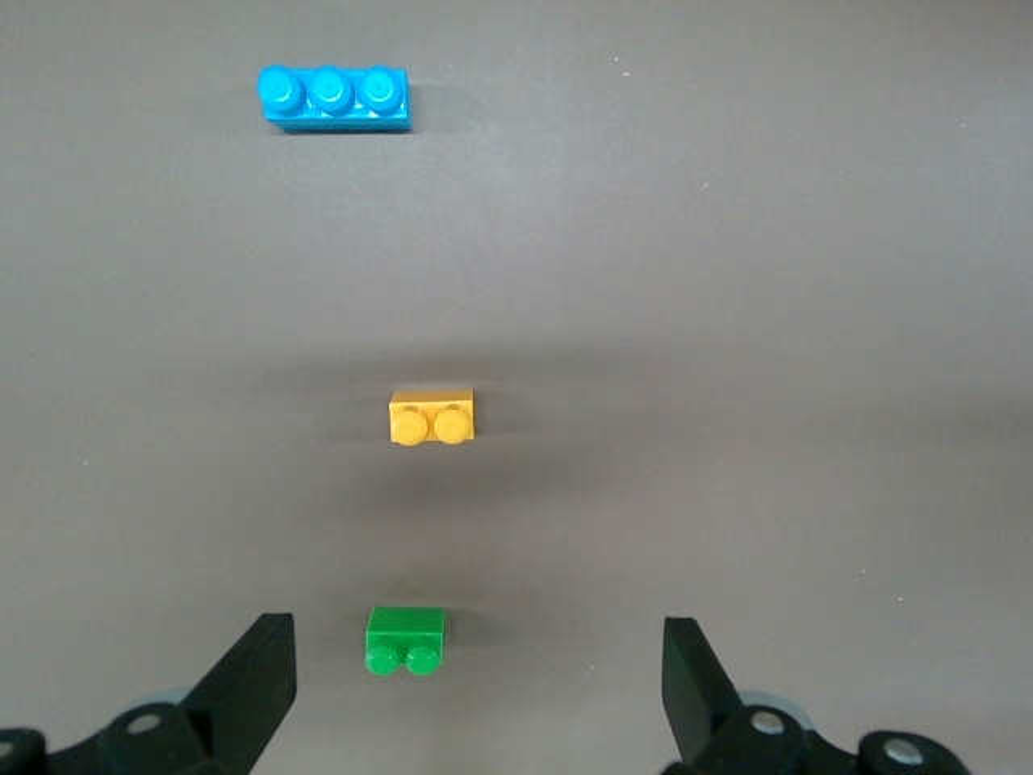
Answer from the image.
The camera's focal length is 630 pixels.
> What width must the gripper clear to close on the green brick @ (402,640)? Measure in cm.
approximately 6.4cm
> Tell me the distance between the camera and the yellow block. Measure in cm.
approximately 46.8cm
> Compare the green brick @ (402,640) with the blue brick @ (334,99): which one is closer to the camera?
the blue brick
